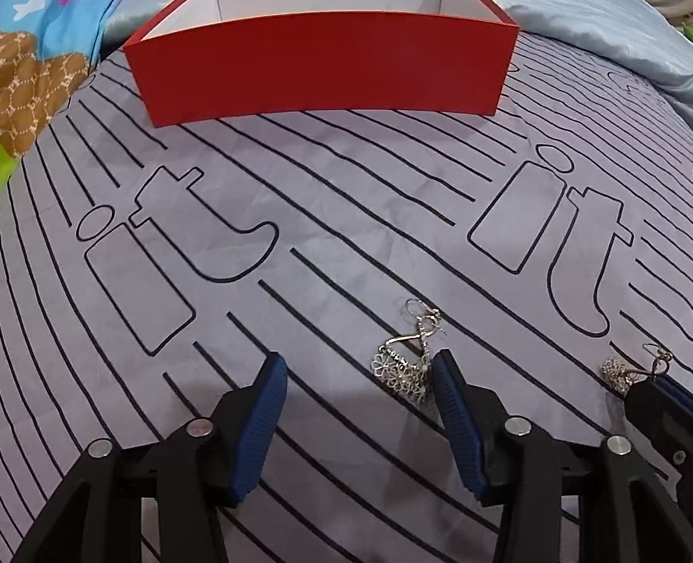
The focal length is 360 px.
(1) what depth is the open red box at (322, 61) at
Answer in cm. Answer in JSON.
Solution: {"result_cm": 16.7}
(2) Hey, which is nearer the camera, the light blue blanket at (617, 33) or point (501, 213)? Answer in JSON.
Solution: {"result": "point (501, 213)"}
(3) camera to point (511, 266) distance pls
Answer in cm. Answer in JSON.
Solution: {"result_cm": 14.4}
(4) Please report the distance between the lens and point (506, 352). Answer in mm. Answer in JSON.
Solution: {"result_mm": 128}
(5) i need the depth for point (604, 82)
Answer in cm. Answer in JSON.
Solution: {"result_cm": 23.6}
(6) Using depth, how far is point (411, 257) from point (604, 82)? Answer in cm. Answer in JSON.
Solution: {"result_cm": 29.7}
